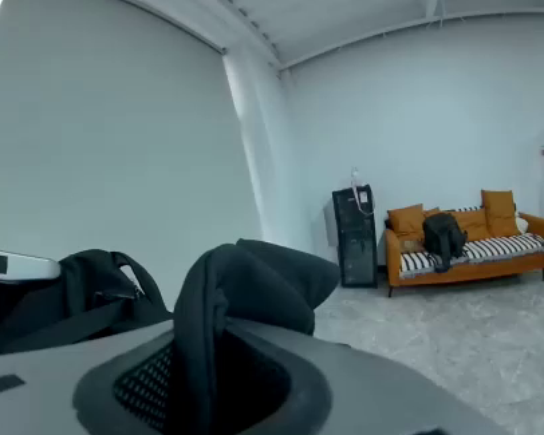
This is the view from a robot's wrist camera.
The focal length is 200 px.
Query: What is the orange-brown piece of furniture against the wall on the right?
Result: It is a sofa with cushions on it.
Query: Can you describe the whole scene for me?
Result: Dark fabric items, including what looks like a black bag, rest on a grey surface close to the camera. Beyond them is a pale, mostly bare room with a grey floor, where a tall black cabinet stands beside a couch with cushions. A large plain grey panel or screen fills the upper left.
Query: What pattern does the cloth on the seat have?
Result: It has black and white stripes.
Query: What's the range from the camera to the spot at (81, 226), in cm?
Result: It's roughly 50 cm from the lens.
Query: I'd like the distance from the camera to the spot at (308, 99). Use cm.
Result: I'd estimate 227 cm.
